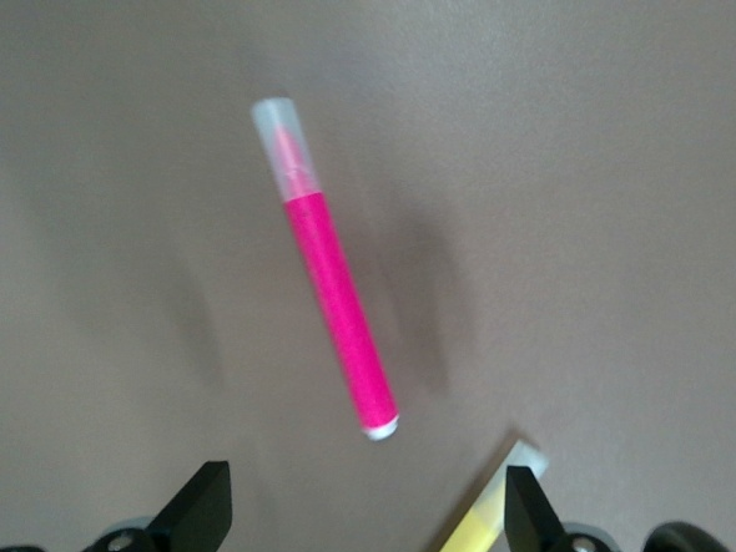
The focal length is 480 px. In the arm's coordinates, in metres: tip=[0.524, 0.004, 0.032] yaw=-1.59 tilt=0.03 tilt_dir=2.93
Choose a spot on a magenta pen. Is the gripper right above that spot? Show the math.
Magenta pen: at (276, 117)
Spot straight below the gripper: (374, 442)
Gap right in the picture ≈ -0.034 m
Gap up in the picture ≈ 0.125 m
Picture right, in the arm's axes = (cos(yaw), sin(yaw)) = (cos(-1.59), sin(-1.59)) = (-0.019, -1.000)
Picture up, in the arm's axes = (-sin(yaw), cos(yaw)) = (1.000, -0.019)
Move = gap right * picture right + gap up * picture up = -0.034 * (-0.019, -1.000) + 0.125 * (1.000, -0.019) = (0.126, 0.032) m
New position = tip + move = (0.524, 0.004) + (0.126, 0.032) = (0.650, 0.036) m
Distance to move = sqrt(0.126^2 + 0.032^2) = 0.130 m
Lined up (within 0.02 m)? 0.130 >= 0.02, so no
